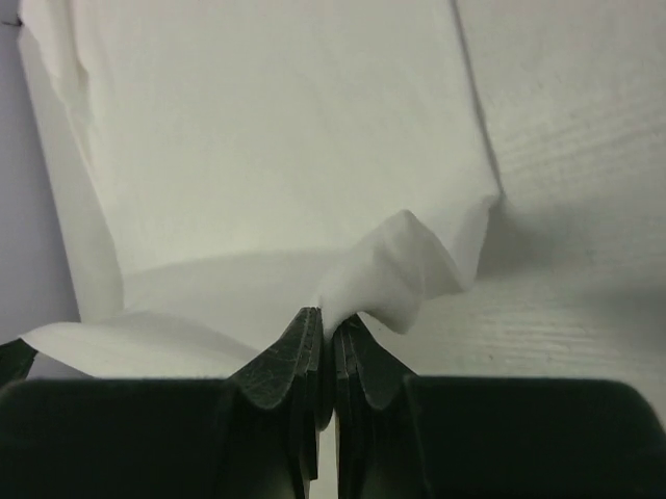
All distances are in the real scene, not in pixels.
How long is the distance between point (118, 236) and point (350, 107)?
1.327ft

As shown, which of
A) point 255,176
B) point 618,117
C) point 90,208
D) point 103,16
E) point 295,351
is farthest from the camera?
point 90,208

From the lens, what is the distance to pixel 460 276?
0.631 ft

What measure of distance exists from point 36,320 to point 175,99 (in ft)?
1.896

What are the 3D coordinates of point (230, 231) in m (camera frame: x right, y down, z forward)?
(-0.080, -0.013, 0.328)

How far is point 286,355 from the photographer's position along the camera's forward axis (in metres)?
0.096

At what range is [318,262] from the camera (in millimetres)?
260

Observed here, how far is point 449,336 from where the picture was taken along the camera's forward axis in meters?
0.206

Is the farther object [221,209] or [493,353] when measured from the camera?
[221,209]

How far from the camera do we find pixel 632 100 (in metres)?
0.140

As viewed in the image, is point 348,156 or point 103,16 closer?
point 348,156

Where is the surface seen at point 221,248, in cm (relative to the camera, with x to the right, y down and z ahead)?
(-9.2, 0.1, 34.2)

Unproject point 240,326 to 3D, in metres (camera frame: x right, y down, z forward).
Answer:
(-0.074, 0.065, 0.335)

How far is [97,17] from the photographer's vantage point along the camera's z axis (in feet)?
1.487

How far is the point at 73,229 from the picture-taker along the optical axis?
65.1cm

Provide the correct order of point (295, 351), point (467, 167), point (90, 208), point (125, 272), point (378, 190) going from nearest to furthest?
point (295, 351), point (467, 167), point (378, 190), point (125, 272), point (90, 208)

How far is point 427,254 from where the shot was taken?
184 millimetres

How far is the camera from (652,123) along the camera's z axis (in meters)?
0.138

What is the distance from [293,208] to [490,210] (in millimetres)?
131

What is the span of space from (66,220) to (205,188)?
18.75 inches

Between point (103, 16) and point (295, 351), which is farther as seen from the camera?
point (103, 16)

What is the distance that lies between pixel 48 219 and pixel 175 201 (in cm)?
50.2

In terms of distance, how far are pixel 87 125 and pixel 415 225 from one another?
1.682 feet
